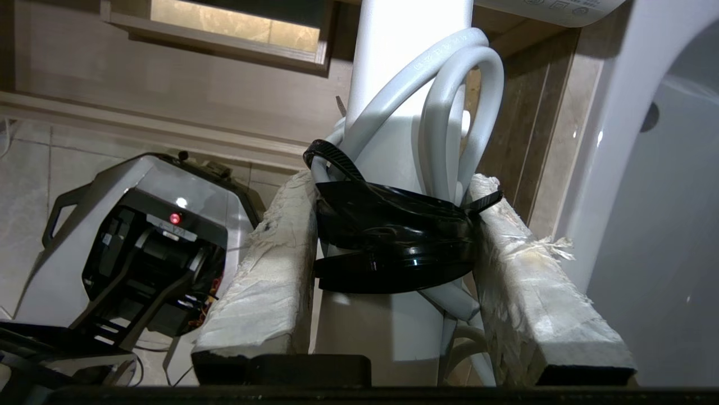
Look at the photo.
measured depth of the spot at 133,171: 90.2 centimeters
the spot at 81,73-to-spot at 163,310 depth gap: 34.0 centimeters
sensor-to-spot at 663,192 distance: 89.4 centimeters
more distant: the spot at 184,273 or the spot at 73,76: the spot at 184,273
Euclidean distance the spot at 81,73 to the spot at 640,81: 105.9 centimeters
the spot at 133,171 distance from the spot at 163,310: 47.9 centimeters
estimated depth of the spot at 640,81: 48.9 centimeters
